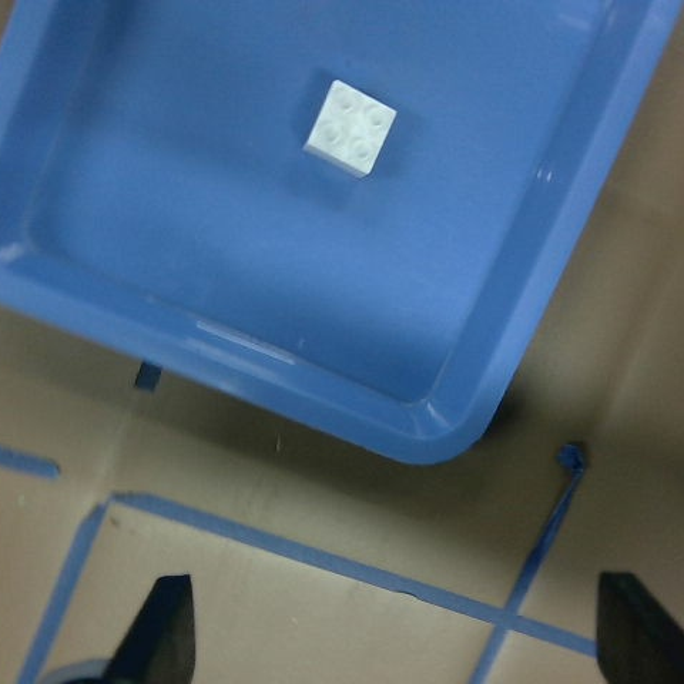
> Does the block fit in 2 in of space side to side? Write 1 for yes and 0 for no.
1
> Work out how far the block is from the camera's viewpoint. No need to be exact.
12 in
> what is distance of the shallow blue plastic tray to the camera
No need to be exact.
12 in
